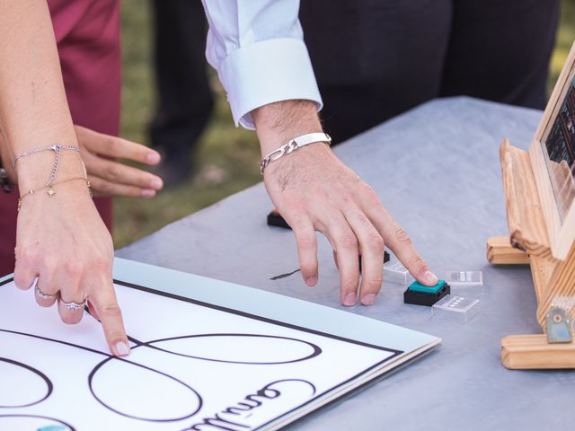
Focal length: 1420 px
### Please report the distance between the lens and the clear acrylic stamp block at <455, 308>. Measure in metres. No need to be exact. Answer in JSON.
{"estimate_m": 1.3}

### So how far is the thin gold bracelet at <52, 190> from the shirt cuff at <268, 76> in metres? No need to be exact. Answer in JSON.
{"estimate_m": 0.3}

